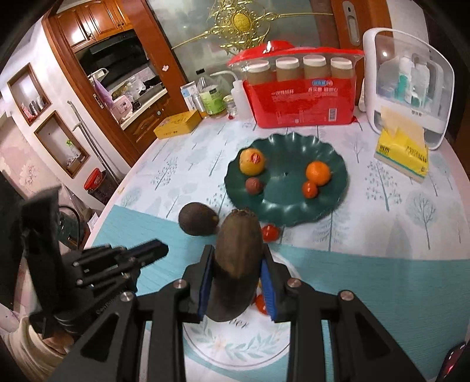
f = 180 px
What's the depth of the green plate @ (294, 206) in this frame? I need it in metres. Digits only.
0.301
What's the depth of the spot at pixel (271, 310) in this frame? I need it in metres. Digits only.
0.072
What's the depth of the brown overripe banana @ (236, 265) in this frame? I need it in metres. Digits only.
0.103
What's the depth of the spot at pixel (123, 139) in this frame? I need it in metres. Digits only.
1.113
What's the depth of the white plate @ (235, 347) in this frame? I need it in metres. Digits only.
0.196
